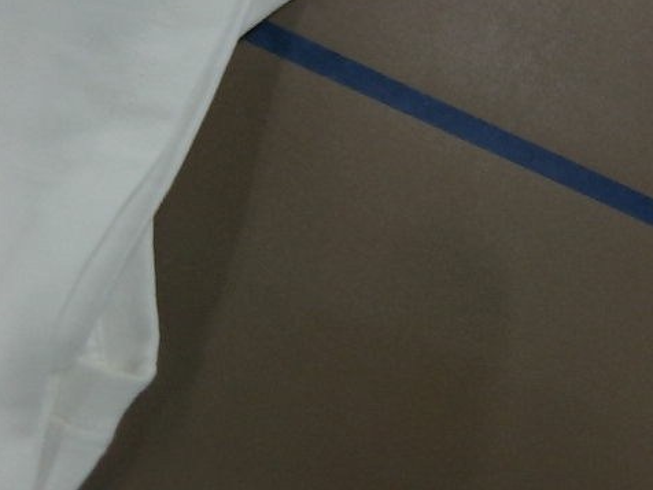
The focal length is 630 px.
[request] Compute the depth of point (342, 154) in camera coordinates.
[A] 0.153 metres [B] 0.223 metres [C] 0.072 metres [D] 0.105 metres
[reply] B
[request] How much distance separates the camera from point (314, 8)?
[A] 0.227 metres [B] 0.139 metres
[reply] A
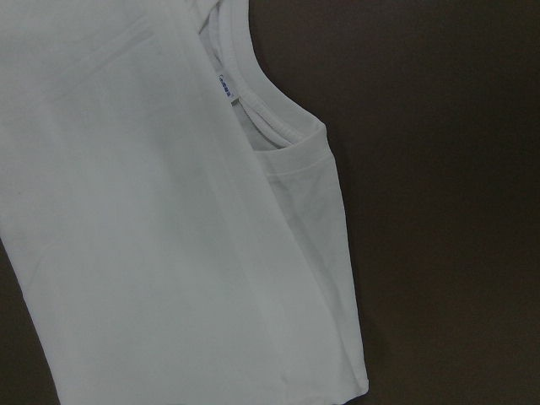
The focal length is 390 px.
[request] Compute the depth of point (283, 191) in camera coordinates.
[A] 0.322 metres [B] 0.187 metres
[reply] A
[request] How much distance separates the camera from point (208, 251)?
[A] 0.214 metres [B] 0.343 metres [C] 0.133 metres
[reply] B
